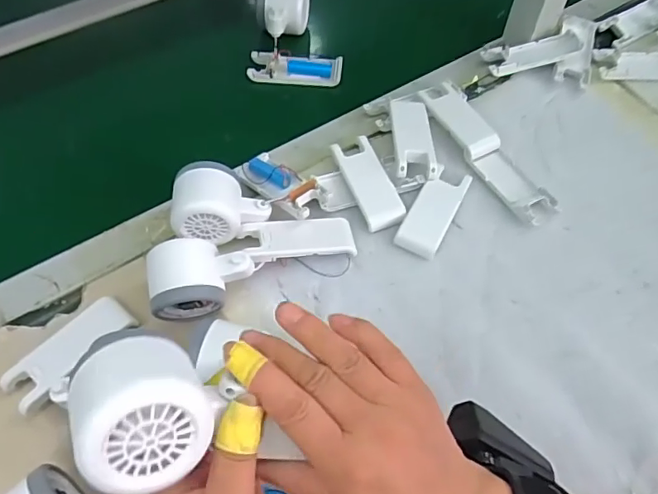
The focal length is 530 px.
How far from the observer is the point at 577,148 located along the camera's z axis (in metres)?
0.519

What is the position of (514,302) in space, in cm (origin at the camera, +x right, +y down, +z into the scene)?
(15.9, 4.7, 45.0)

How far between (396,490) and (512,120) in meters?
0.423

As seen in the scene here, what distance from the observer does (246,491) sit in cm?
25.2

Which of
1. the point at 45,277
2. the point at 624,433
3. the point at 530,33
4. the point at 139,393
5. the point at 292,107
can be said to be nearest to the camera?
the point at 139,393

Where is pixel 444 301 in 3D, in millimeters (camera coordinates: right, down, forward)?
(99, 47, 454)

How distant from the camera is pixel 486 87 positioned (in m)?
0.573

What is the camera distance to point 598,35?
1.968 ft

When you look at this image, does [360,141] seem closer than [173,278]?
No

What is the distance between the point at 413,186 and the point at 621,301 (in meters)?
0.205

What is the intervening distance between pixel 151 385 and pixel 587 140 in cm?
47.4

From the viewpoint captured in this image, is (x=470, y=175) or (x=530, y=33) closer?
(x=470, y=175)

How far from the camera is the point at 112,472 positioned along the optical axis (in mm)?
226

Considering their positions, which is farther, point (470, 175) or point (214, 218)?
point (470, 175)

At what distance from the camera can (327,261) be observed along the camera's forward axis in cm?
47.0

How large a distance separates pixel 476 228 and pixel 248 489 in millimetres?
320

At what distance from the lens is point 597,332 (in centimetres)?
43.3

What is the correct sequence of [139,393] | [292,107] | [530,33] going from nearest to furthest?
[139,393] → [530,33] → [292,107]

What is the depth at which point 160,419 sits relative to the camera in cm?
22.9

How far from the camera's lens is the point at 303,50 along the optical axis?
64.9 cm

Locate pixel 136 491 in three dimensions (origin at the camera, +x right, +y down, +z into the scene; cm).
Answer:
(-8.5, 10.8, 23.2)

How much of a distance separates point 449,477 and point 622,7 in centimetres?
59.4

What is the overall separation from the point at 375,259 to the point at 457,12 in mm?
511
